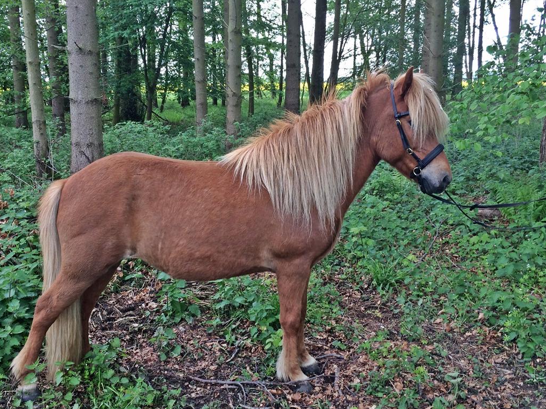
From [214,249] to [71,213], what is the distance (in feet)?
3.64

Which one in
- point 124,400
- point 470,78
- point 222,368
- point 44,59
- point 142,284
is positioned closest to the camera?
point 124,400

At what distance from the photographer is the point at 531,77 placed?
3.73m

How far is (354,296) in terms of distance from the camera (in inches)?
174

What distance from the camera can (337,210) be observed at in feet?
9.97

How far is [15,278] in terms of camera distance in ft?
11.0

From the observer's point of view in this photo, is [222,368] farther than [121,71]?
No

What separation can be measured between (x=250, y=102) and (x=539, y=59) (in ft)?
55.7

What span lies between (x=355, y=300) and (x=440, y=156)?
2.12m

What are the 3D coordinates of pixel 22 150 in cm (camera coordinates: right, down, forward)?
(-489, -106, 719)

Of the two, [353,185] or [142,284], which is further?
[142,284]

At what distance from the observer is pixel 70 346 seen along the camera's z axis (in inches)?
115

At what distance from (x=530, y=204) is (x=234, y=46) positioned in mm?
6644

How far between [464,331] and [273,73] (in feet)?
89.4

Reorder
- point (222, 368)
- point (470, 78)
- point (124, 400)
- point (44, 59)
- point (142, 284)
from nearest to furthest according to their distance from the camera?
point (124, 400), point (222, 368), point (142, 284), point (44, 59), point (470, 78)

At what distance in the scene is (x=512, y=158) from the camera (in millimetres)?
7418

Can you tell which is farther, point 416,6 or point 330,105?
point 416,6

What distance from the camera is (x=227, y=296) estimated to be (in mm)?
4015

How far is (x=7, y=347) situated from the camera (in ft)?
9.65

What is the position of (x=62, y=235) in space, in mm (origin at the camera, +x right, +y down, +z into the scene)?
(-1618, 237, 2822)

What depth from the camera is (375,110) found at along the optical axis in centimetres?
301

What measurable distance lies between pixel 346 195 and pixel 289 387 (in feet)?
5.49

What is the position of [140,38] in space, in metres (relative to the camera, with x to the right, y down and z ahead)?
(-5.71, -7.17, 16.20)
